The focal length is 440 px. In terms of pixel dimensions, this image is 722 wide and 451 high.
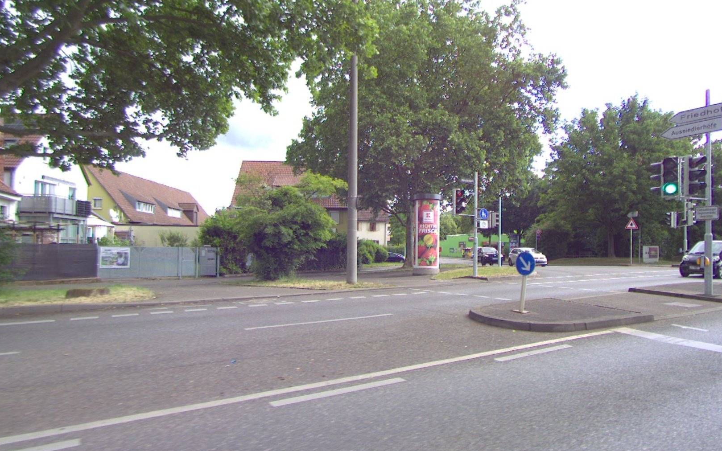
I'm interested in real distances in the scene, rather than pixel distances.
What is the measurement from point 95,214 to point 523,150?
37.6 m

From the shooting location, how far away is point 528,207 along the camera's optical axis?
216 feet

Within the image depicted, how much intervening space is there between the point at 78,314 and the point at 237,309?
296cm

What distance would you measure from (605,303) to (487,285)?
15.5 ft

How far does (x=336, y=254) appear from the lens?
38357 mm

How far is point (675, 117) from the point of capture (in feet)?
38.0

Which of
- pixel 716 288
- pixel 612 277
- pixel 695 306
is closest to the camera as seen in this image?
pixel 695 306

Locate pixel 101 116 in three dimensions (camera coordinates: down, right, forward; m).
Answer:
(-3.69, -9.16, 15.24)

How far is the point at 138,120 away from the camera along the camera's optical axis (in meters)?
14.3

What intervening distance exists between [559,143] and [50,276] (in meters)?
44.6

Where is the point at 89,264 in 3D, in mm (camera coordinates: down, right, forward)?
(1758, -12592, 19912)

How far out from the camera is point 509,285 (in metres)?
13.4

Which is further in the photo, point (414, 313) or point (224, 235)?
point (224, 235)

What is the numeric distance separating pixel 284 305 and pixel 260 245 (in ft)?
37.8

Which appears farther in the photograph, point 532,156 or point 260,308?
point 532,156

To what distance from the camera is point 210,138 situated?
1773 cm

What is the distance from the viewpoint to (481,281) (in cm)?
1505

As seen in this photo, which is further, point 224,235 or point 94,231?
point 94,231

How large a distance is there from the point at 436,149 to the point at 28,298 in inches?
986

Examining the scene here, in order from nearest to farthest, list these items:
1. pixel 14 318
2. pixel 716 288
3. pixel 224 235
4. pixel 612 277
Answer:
pixel 14 318 → pixel 716 288 → pixel 612 277 → pixel 224 235

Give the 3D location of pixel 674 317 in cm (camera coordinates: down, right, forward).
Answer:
(165, 584, 839)

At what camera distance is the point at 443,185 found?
82.5 feet

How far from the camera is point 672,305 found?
951 centimetres
